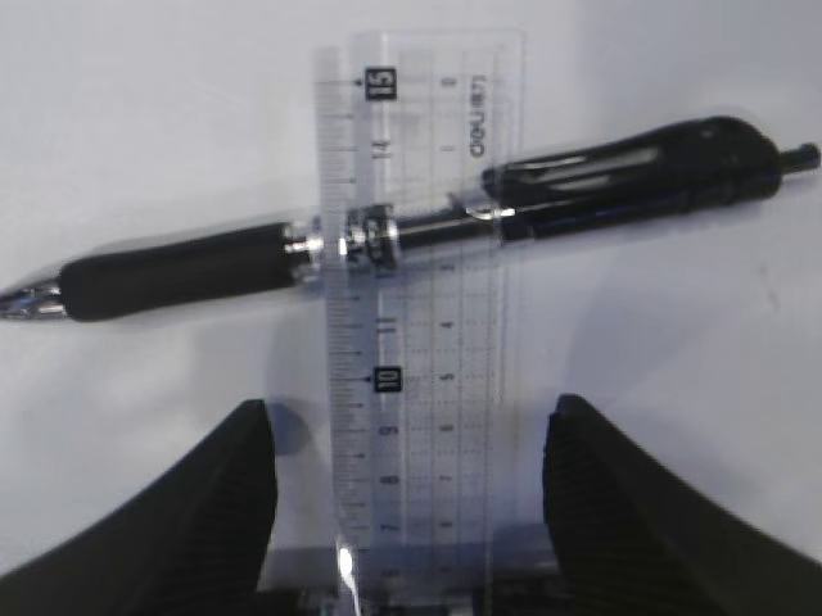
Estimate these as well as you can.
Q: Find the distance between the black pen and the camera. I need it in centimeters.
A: 10.7 centimetres
